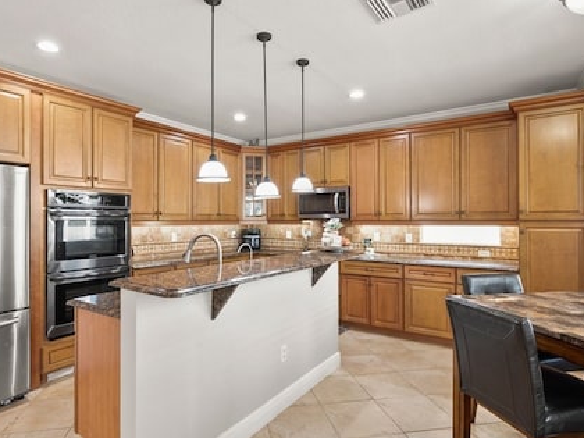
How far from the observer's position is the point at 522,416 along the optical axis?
160cm

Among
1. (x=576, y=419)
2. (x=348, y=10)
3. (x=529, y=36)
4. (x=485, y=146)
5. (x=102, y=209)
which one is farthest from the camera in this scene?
(x=485, y=146)

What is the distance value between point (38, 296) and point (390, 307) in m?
3.61

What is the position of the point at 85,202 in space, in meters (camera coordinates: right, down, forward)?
(-1.87, -0.15, 3.21)

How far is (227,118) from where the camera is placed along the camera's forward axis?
15.6 ft

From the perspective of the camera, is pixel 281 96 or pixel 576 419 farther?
pixel 281 96

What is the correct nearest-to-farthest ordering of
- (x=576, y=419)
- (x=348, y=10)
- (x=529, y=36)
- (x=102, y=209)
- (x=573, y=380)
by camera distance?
(x=576, y=419), (x=573, y=380), (x=348, y=10), (x=529, y=36), (x=102, y=209)

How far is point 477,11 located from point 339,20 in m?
0.85

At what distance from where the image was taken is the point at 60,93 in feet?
10.0

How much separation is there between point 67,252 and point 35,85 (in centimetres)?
141

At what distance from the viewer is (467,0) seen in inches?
88.1

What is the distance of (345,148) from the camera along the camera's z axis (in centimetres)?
511

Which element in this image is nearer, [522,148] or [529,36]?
[529,36]

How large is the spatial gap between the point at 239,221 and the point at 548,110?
3903mm

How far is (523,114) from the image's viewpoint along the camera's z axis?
12.4 ft

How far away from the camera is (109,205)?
11.2ft

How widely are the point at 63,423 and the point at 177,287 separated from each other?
177cm

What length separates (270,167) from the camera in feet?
18.8

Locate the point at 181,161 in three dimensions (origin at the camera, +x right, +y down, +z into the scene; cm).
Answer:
(-144, -74, 467)

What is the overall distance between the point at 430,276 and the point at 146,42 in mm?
3640

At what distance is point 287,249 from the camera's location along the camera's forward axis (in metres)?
5.92

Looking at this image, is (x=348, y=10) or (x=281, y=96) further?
(x=281, y=96)

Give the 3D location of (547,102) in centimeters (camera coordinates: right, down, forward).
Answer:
(241, -111, 365)
